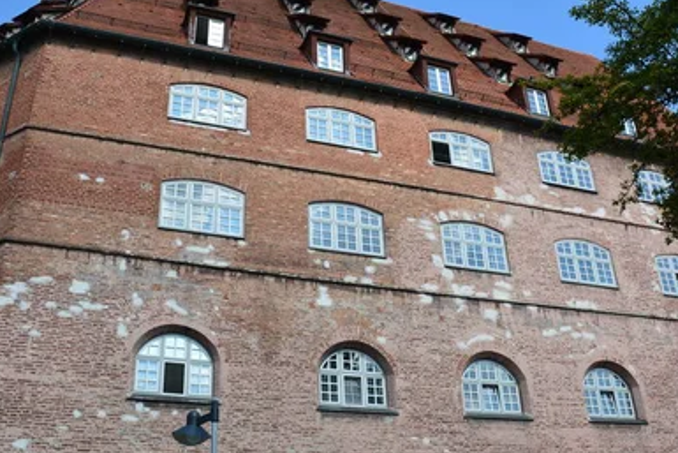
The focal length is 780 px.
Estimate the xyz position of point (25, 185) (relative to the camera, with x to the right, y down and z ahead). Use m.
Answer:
(-6.45, -0.84, 15.94)

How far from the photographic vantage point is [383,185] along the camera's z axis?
1925 centimetres

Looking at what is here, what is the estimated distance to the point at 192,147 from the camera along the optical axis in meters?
17.8

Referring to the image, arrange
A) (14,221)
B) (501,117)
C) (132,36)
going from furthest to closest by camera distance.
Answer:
(501,117) → (132,36) → (14,221)

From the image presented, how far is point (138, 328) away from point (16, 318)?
2.23 m

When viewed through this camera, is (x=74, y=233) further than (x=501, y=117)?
No

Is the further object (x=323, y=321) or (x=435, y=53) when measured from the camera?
(x=435, y=53)

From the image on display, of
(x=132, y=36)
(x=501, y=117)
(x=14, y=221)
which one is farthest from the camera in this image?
(x=501, y=117)

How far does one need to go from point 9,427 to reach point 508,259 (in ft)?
39.3

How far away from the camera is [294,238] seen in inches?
689

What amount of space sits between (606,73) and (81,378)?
10.4m

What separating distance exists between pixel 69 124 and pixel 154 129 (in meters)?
1.83

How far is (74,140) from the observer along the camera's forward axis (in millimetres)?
16900

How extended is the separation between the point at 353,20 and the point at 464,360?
12635mm

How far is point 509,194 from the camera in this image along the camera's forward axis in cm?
2067

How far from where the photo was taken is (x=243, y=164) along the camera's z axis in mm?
18022

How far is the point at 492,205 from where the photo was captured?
66.5 ft

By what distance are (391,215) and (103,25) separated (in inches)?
328

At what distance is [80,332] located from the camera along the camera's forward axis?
581 inches

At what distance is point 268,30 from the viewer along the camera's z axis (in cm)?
2172

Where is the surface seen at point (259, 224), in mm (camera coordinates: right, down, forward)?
(-1768, -41, 17339)

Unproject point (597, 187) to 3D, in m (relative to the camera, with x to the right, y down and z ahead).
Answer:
(7.34, -1.10, 22.17)

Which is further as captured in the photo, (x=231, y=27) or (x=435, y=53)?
(x=435, y=53)
